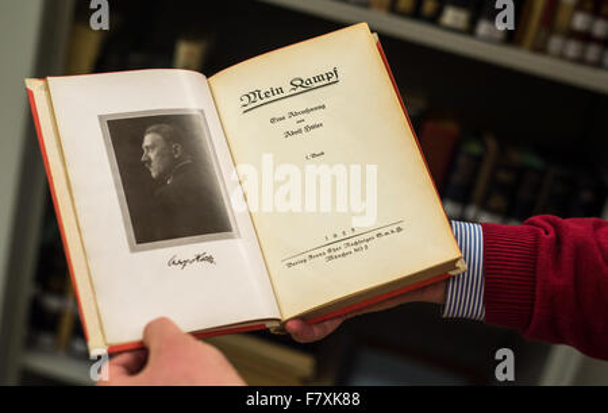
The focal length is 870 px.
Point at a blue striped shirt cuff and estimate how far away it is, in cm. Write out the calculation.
Position in the image: (469, 280)
Opposite edges: (464, 317), (470, 224)
Apparent size = √((470 - 464)² + (317 - 224)²) = 93 px
Physical size ≈ 7.9 cm
Depth = focal length × physical size / apparent size = 870 × 7.9 / 93 = 73.9 cm
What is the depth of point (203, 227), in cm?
61.9
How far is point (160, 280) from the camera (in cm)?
60.2
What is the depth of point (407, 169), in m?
0.65
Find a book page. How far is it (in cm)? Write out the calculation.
Position in the image: (331, 172)
Opposite edges: (285, 47), (377, 288)
Apparent size = √((377 - 285)² + (288 - 47)²) = 258 px
Physical size ≈ 19.1 cm
Depth = focal length × physical size / apparent size = 870 × 19.1 / 258 = 64.4 cm
